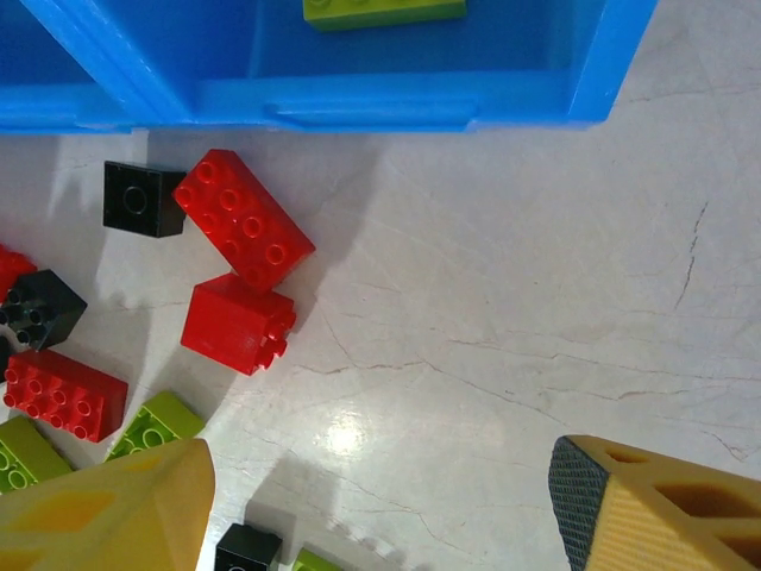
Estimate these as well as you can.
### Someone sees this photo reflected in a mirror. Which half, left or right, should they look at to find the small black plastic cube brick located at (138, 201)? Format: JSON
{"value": "right"}

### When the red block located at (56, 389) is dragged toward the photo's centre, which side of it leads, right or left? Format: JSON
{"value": "right"}

